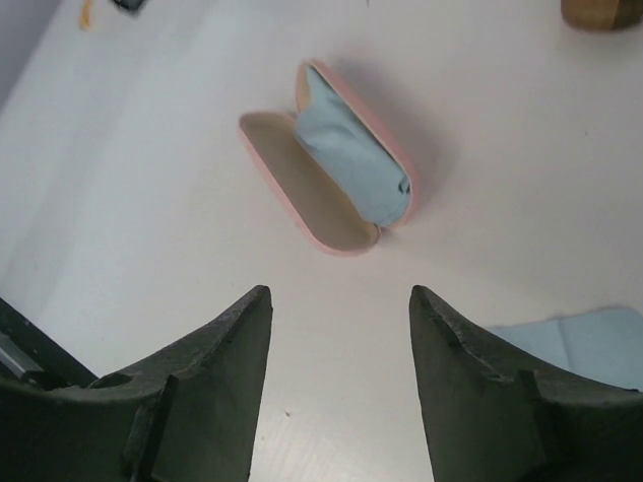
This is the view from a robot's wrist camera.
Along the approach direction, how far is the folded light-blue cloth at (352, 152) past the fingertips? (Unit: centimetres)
19
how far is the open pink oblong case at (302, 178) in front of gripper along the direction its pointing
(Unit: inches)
7
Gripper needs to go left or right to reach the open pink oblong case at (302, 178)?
left
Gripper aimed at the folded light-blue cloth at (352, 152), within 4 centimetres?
no
